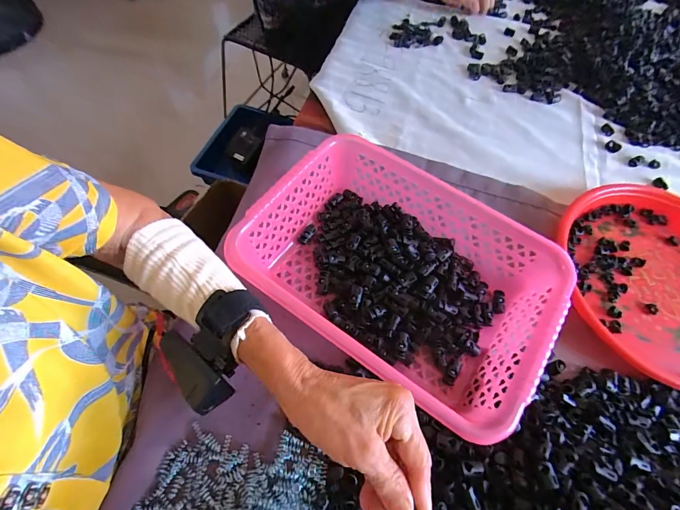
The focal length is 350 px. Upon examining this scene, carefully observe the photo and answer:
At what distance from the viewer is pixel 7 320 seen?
204 millimetres

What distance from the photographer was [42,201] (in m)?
0.21

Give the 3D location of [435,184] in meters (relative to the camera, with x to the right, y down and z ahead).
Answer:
(0.108, -0.080, 0.395)

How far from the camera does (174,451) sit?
316 mm

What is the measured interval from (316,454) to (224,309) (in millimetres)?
172

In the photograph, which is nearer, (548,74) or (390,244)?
(390,244)

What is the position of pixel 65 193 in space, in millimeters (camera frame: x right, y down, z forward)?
(-181, -40, 229)

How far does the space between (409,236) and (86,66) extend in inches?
69.24

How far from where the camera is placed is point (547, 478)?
28.4cm

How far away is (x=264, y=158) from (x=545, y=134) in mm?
437

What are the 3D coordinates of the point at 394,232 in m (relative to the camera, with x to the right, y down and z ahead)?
(0.064, -0.026, 0.415)

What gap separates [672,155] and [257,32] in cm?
88.3

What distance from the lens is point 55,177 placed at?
222 mm

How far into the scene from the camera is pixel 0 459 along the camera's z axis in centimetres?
19.6

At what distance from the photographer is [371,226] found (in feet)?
1.38

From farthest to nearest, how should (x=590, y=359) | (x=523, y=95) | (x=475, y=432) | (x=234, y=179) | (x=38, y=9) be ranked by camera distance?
1. (x=38, y=9)
2. (x=234, y=179)
3. (x=523, y=95)
4. (x=590, y=359)
5. (x=475, y=432)

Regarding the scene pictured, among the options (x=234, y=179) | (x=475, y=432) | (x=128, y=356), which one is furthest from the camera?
(x=234, y=179)

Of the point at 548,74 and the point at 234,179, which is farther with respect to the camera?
the point at 234,179

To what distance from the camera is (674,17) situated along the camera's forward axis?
696 mm

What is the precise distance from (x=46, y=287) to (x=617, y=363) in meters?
0.54

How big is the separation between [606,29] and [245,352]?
801mm

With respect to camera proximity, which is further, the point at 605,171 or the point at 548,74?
the point at 548,74

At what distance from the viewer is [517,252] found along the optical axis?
0.39 m
